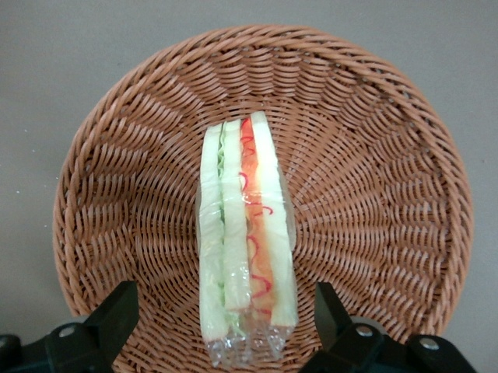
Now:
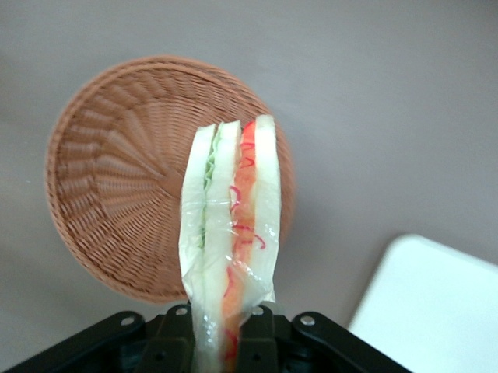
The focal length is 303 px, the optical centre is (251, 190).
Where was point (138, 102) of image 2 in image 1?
[227, 97]
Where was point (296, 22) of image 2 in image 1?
[476, 19]
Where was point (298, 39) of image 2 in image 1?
[474, 45]
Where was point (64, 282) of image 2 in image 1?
hidden
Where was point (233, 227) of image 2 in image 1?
moved
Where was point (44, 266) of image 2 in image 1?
[18, 327]
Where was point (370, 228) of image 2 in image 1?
out of view
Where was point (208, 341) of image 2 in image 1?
moved
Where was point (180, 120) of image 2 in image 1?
[285, 134]
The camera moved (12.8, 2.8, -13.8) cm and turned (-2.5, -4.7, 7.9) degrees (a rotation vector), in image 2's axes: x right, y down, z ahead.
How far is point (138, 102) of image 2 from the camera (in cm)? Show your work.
In image 1: (227, 97)
Lens distortion: small
With the camera's turn undone = (227, 97) rotated by (2.5, 4.7, -7.9) degrees = (238, 85)
Disparity in x = 238 - 138 = 100 px
Pixels from centre = 238 - 251 = -13 px
Depth = (focal length × move right - pixels from centre × move ahead) / disparity = (303 × 12.8 - (-13) × (-13.8)) / 100 = (3878.4 - 179.4) / 100 = 3699 / 100 = 37.0 cm
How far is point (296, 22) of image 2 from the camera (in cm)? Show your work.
In image 1: (476, 19)
Lens distortion: small
With the camera's turn undone = (476, 19) rotated by (2.5, 4.7, -7.9) degrees = (495, -45)
Disparity in x = 495 - 296 = 199 px
Pixels from centre = 495 - 251 = 244 px
Depth = (focal length × move right - pixels from centre × move ahead) / disparity = (303 × 12.8 - 244 × (-13.8)) / 199 = (3878.4 - (-3367.2)) / 199 = 7245.6 / 199 = 36.4 cm
